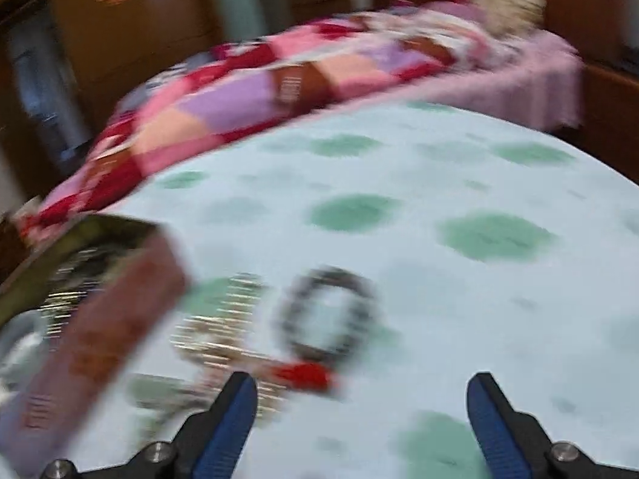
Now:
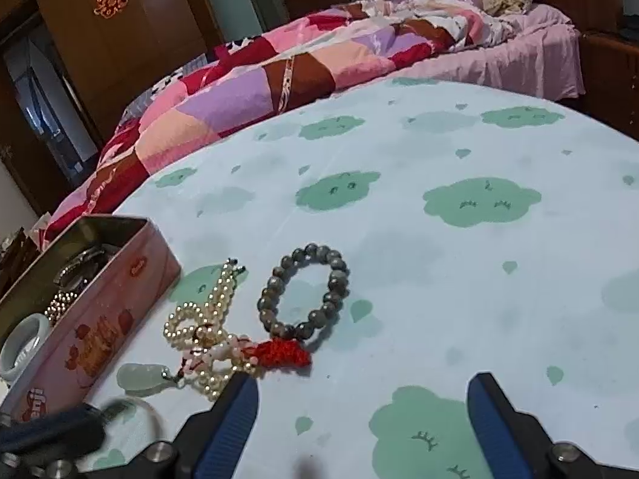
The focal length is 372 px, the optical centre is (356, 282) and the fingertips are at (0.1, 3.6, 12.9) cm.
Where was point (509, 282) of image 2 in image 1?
[522, 317]
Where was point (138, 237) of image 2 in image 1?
[147, 242]
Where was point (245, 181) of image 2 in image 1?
[256, 193]
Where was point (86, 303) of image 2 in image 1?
[92, 307]
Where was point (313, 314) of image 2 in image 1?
[334, 337]
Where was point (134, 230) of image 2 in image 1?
[141, 234]
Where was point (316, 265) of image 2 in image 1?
[334, 287]
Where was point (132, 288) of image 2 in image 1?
[140, 295]
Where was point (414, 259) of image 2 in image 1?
[432, 289]
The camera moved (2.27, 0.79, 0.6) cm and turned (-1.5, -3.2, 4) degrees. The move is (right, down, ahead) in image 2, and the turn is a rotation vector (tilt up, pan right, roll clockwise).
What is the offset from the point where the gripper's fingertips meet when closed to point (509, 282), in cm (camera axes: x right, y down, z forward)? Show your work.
Match in image 1: (522, 317)
Lens distortion: too large to triangulate
Depth ≈ 16.7 cm
Right of the camera ≈ 7.3 cm
Down from the camera ≈ 0.0 cm
Offset = (right, down, depth) − fingertips = (7.3, 0.0, 16.7) − (0.1, 3.6, 12.9) = (7.2, -3.6, 3.8) cm
Is that point where the fingertips would close? no
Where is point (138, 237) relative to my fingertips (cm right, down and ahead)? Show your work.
Match in image 1: (147, 242)
Lens distortion: too large to triangulate
Depth ≈ 22.6 cm
Right of the camera ≈ -15.2 cm
Down from the camera ≈ -3.1 cm
Offset = (right, down, depth) − fingertips = (-15.2, -3.1, 22.6) − (0.1, 3.6, 12.9) = (-15.3, -6.7, 9.7) cm
Is that point where the fingertips would close? no
